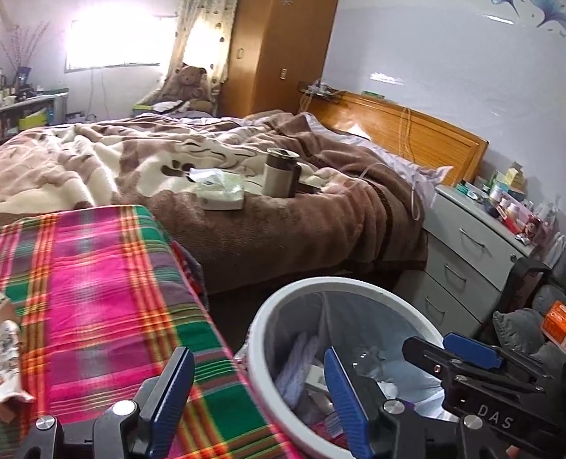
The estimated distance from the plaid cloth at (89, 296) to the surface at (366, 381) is 27.1 cm.
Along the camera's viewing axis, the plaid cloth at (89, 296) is 23.5 cm out.
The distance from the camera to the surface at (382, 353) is 34.5 cm.
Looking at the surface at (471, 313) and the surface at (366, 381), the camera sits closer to the surface at (366, 381).
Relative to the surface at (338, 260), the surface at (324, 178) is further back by 16.9 cm.
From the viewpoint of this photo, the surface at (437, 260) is 88.1 cm away.
